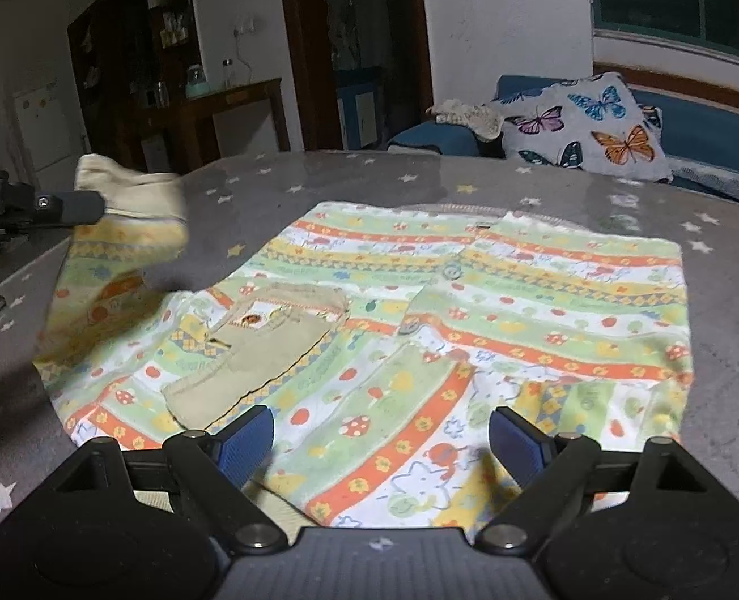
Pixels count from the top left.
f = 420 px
closer one? the butterfly-print cushion seen at (591, 129) / the wooden desk seen at (228, 101)
Answer: The butterfly-print cushion.
Give me the range from the camera to the blue sofa seen at (721, 140). Report lengths in meters.
Answer: Roughly 1.16 meters.
Can you tell how far the dark doorway seen at (353, 33) is from the camera? Report lengths in meters.
Answer: Roughly 3.49 meters.
For this photo, is the spot at (200, 124) or the sleeve seen at (132, 214) closer to the camera?
Answer: The sleeve seen at (132, 214).
Tell me how far into the scene the spot at (674, 82) sits, measured from the camera. Report lengths in meters.
Answer: Roughly 1.41 meters.
